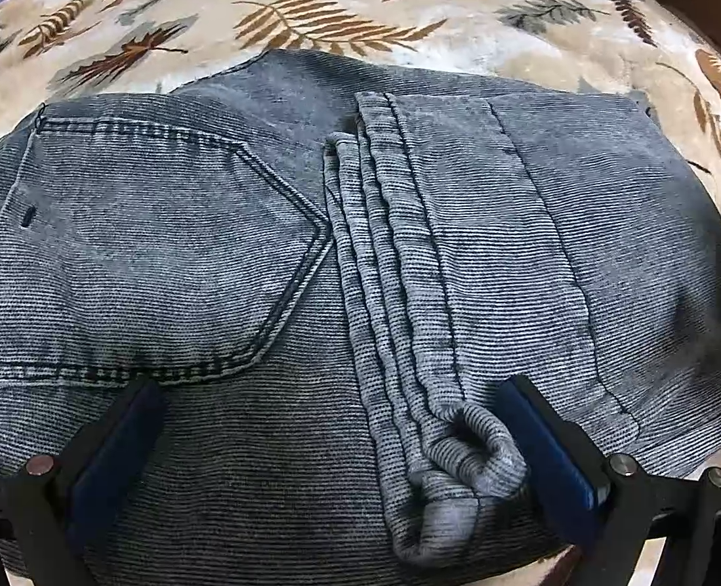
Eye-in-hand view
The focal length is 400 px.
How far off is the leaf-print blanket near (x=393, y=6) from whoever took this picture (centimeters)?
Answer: 27.7cm
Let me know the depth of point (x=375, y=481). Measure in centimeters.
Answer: 9.8cm
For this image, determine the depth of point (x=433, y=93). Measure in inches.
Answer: 6.8in
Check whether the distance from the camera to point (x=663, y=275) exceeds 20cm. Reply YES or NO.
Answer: NO
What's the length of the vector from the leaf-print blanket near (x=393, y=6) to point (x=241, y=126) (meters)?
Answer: 0.220m
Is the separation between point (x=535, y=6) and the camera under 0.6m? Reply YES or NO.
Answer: YES
